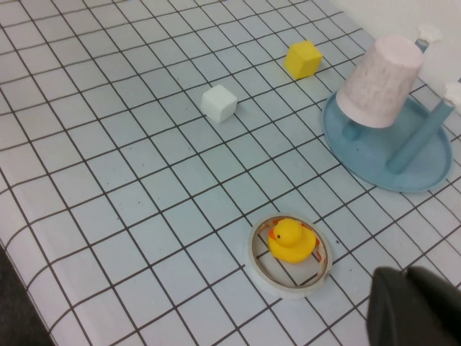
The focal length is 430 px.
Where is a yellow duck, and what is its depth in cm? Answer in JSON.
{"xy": [292, 241], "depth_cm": 44.3}
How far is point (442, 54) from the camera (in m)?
0.659
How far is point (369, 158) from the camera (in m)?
0.572
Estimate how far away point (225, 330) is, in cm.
41.4
